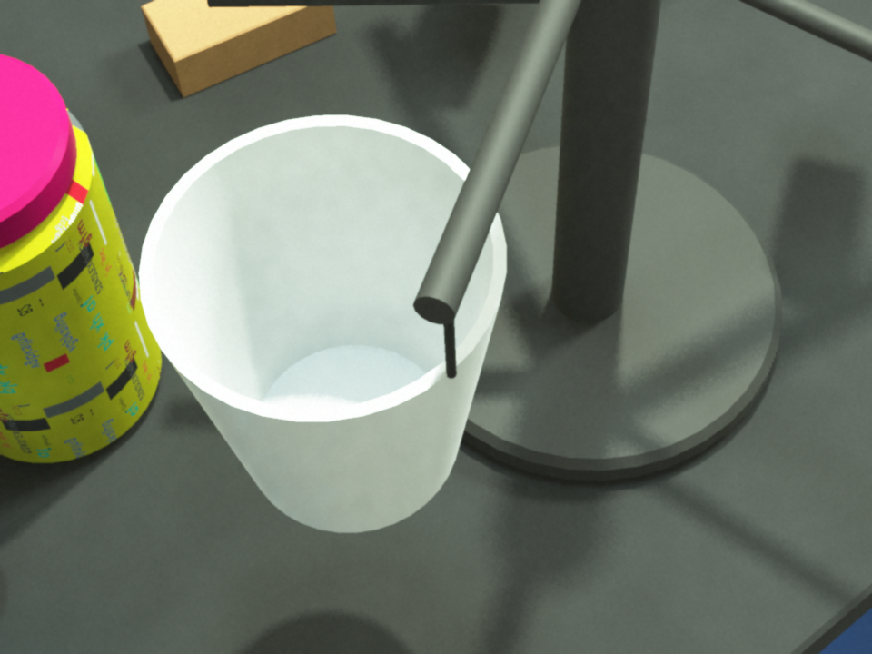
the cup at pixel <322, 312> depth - 43.2 centimetres
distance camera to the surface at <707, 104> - 63.5 centimetres
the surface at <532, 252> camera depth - 58.2 centimetres
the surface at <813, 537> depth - 53.5 centimetres
